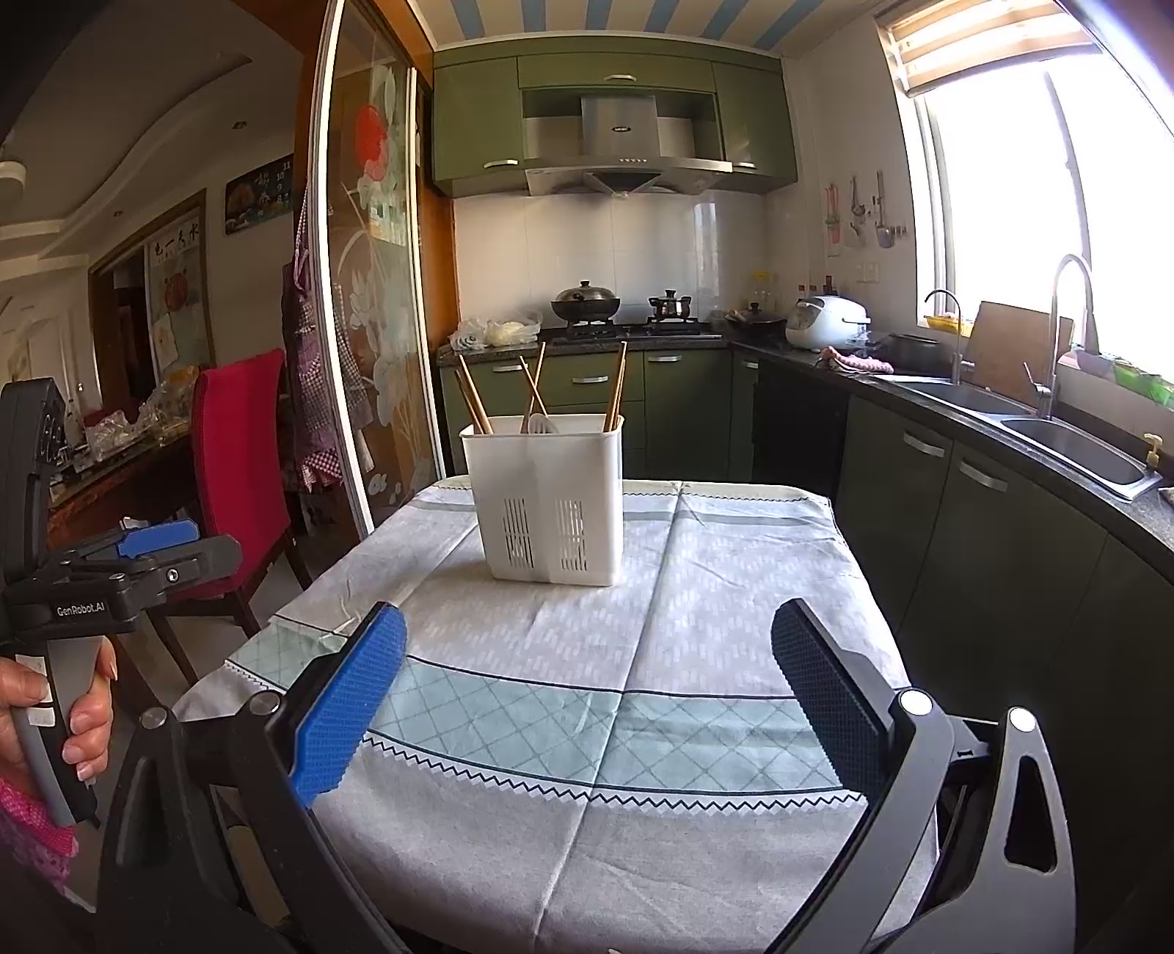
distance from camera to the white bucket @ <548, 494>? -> 40.2 centimetres from the camera.
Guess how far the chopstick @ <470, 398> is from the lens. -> I'd say 42.3 centimetres.
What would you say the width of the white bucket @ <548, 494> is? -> Somewhere near 13.8 centimetres.
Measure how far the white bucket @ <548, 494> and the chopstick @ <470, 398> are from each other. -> It's about 12.3 centimetres.
